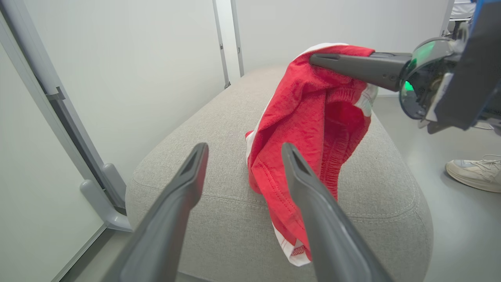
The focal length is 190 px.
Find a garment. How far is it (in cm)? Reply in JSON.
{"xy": [313, 117], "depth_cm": 18.5}
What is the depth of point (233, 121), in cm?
46.5
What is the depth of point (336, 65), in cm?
17.1
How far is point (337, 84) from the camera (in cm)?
17.9
